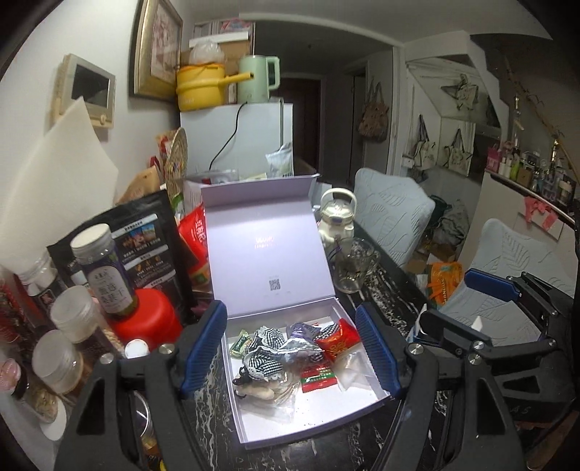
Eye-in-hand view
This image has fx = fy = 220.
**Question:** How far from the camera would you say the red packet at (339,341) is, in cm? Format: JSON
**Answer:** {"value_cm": 31.3}

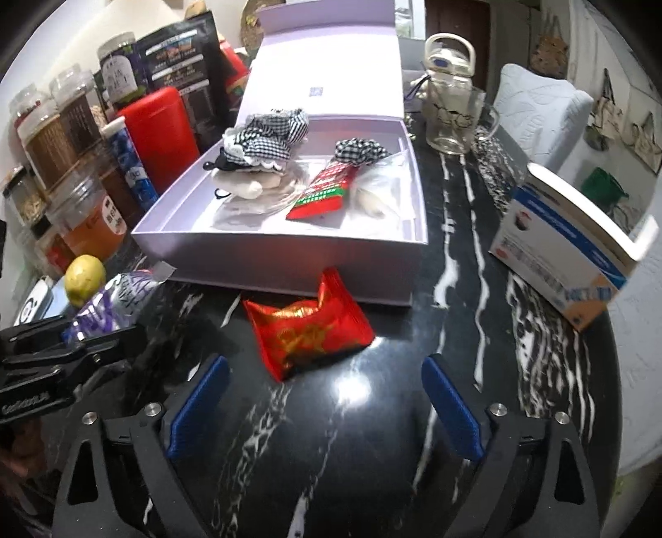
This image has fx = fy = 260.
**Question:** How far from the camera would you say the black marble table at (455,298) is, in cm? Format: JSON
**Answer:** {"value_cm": 17.0}

